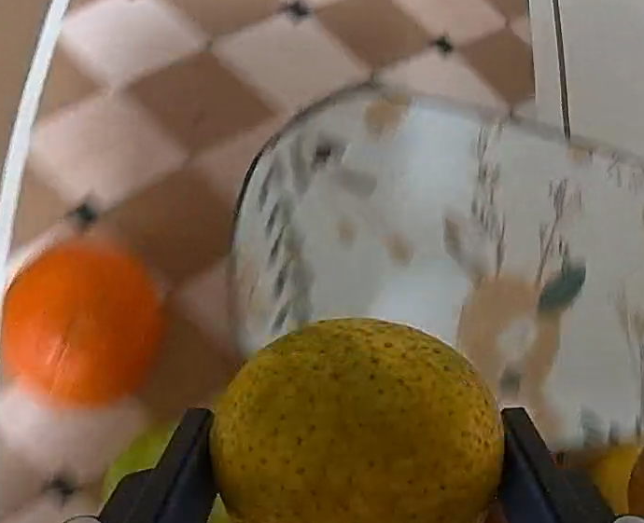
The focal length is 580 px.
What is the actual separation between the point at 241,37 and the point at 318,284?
0.127 m

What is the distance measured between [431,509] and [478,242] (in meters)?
0.205

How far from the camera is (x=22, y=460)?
0.213m

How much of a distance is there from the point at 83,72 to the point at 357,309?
6.65 inches

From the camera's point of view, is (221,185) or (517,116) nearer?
(221,185)

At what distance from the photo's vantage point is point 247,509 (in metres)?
0.094

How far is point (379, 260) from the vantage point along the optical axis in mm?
260

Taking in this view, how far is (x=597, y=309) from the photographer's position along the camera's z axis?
0.958 feet

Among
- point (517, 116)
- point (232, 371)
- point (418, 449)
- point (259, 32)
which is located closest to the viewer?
point (418, 449)

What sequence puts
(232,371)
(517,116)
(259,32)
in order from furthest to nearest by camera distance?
(517,116)
(259,32)
(232,371)

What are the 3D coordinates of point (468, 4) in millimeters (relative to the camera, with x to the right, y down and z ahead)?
(84, -152, 306)

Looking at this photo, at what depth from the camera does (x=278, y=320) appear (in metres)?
0.236

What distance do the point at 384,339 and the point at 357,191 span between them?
6.58 inches

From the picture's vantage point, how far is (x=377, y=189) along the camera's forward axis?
0.264m

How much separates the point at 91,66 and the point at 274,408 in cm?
21.4

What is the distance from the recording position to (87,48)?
0.799 ft

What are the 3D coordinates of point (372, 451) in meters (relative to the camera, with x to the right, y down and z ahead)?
(0.008, 0.030, 0.087)

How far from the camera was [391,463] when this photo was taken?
3.41 inches

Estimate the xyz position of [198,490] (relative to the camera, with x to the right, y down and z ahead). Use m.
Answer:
(-0.023, 0.042, 0.097)

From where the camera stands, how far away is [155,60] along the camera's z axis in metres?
0.252

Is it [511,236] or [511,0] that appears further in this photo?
[511,0]

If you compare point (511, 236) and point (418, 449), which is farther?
point (511, 236)
